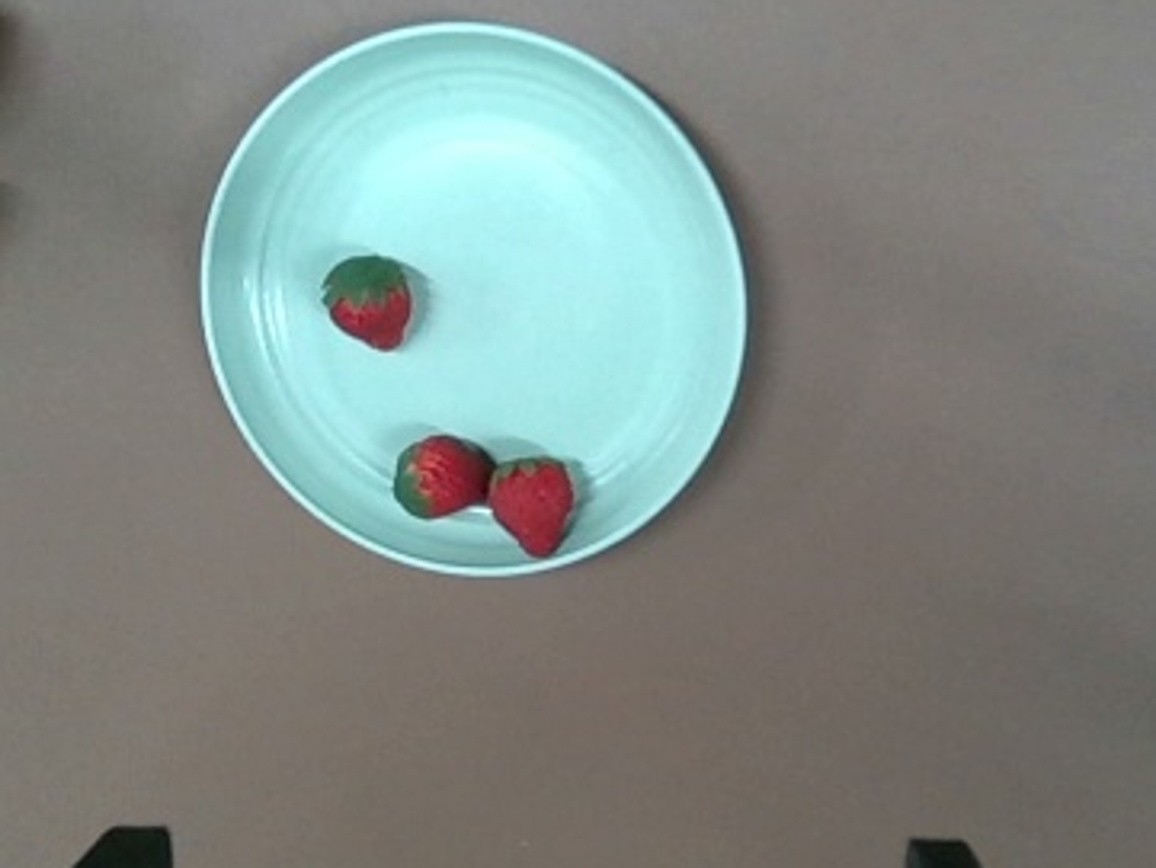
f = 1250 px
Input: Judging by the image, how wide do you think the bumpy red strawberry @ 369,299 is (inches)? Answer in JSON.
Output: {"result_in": 1.2}
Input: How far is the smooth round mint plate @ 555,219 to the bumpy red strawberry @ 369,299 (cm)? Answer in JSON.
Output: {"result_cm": 7.2}
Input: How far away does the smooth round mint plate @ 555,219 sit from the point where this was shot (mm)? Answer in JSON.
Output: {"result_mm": 448}
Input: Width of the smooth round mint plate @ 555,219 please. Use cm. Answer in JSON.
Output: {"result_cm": 19.7}
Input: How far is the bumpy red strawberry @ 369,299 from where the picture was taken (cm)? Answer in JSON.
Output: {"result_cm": 43.8}
